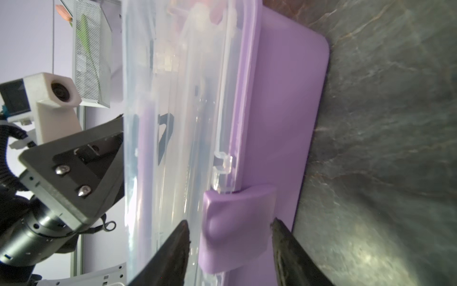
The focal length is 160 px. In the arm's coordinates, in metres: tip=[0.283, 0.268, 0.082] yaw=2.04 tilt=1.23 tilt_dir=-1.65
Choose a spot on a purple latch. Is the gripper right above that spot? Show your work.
Purple latch: pixel (234, 205)
Going straight down, the gripper lands at: (232, 230)
Gap right in the image ≈ 0.008 m
Gap up in the image ≈ 0.015 m
Image right, in the arm's axes = (cos(yaw), sin(yaw)) = (cos(2.04), sin(2.04)) = (-0.452, 0.892)
Image up, in the arm's axes = (-sin(yaw), cos(yaw)) = (-0.892, -0.452)
Move = gap right · image right + gap up · image up = 0.008 · (-0.452, 0.892) + 0.015 · (-0.892, -0.452) = (-0.017, 0.000) m
Target = tip + move = (0.283, 0.268) + (-0.017, 0.000) = (0.266, 0.268) m
Length of the move = √((-0.017)² + 0.000²) = 0.017 m
Lined up (within 0.02 m)? 0.017 < 0.02, so yes
